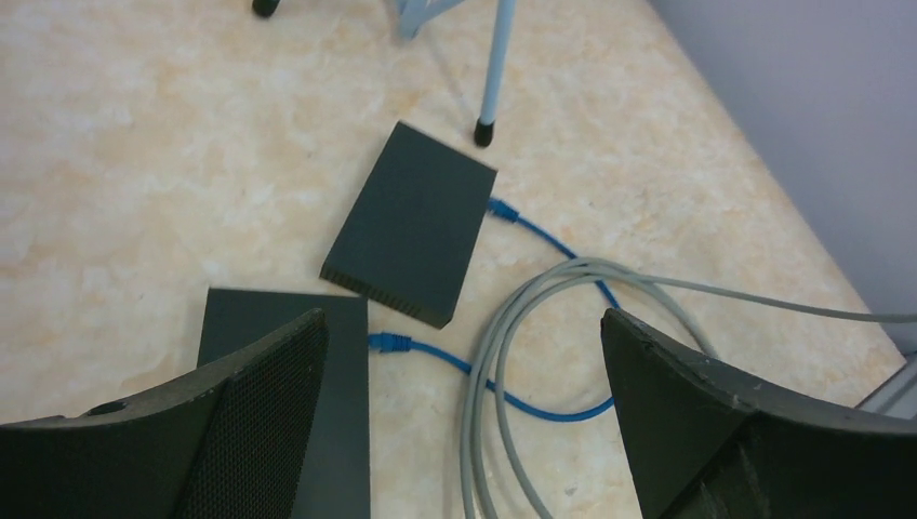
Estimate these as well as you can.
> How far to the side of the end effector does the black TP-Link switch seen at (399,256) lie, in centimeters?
5.0 centimeters to the left, roughly.
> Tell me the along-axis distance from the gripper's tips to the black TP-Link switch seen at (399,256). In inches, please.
About 5.7 inches.
